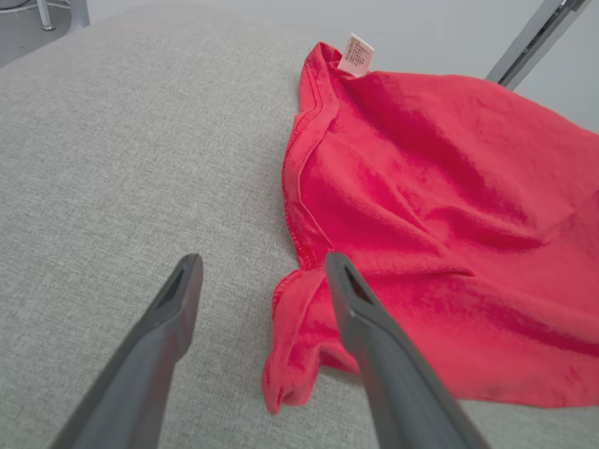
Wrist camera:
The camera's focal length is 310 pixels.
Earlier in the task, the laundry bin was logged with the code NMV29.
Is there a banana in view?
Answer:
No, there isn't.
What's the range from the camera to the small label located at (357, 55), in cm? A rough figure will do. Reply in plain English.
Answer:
The small label located at (357, 55) appears at a camera distance of 26cm.
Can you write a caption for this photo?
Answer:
A gripper's two dark fingers reach toward a crumpled red cloth on a grey surface.
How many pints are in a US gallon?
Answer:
There are 8 US pints in a US gallon.
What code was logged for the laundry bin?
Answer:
The laundry bin was logged with the code NMV29.
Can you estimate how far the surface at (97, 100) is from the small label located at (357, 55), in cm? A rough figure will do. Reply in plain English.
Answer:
Taking depth into account, the small label located at (357, 55) and the surface at (97, 100) are 20cm apart.
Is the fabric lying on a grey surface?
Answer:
Yes, the fabric is lying on a grey surface.
